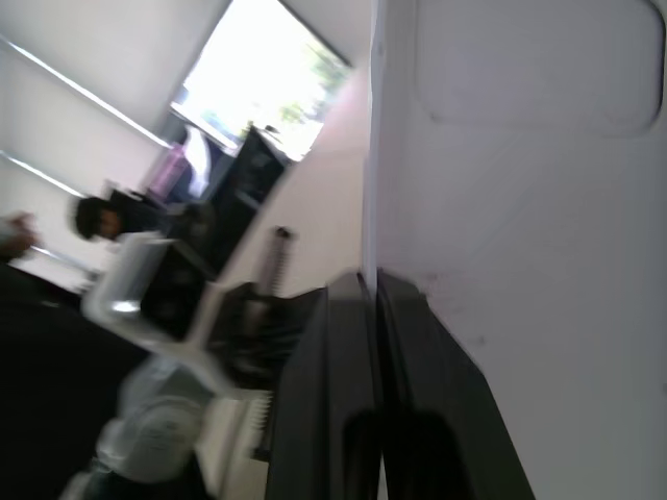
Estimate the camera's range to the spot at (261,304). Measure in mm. about 215 mm
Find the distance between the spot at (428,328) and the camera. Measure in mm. about 70 mm
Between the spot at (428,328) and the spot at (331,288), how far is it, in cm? about 2.2 cm
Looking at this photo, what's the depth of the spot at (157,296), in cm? about 18.3 cm
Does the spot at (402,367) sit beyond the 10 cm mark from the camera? no
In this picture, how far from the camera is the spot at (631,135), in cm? about 13.3 cm
